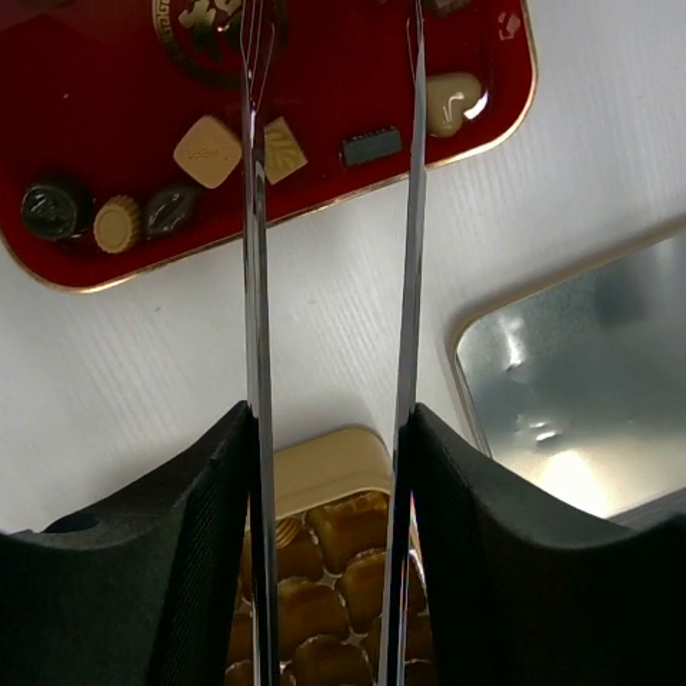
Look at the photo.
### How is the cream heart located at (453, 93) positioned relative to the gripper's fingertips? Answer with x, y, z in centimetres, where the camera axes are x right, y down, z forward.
(5.2, -12.8, 9.4)

